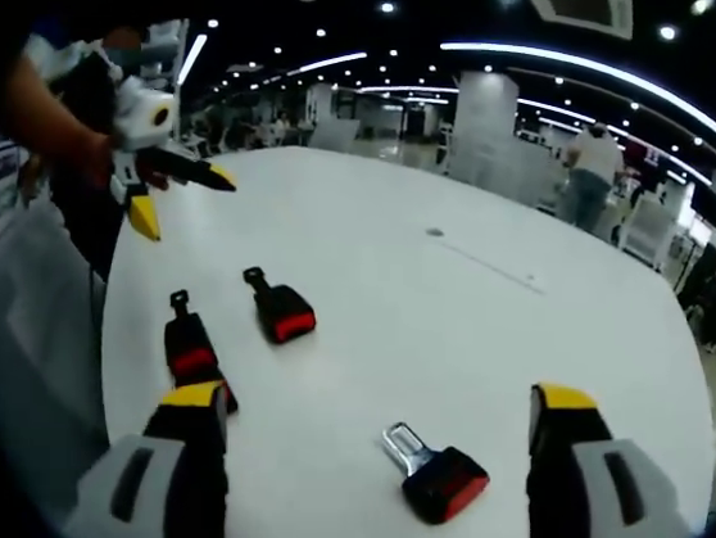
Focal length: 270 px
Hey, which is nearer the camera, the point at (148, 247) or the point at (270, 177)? point at (148, 247)
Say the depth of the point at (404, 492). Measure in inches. 5.5
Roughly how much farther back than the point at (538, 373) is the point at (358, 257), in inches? 7.6
